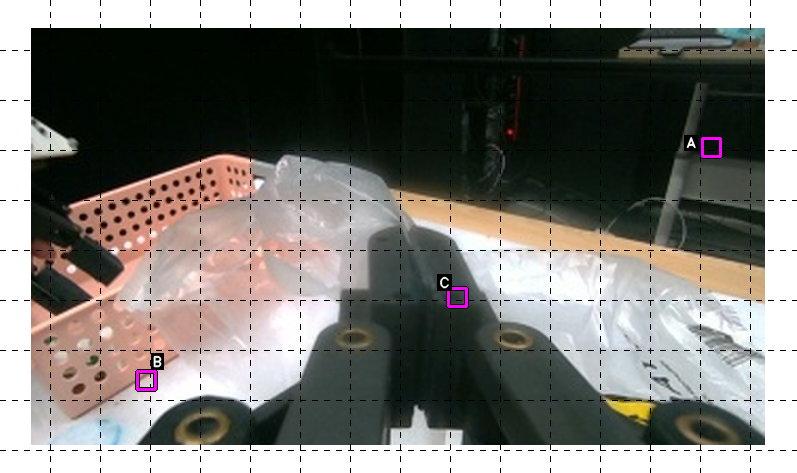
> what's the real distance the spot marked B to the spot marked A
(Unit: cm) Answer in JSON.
{"value_cm": 179.7}
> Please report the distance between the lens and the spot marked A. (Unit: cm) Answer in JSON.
{"value_cm": 158.7}
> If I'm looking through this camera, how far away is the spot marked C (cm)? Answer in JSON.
{"value_cm": 8.1}
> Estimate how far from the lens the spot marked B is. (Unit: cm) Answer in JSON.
{"value_cm": 33.5}
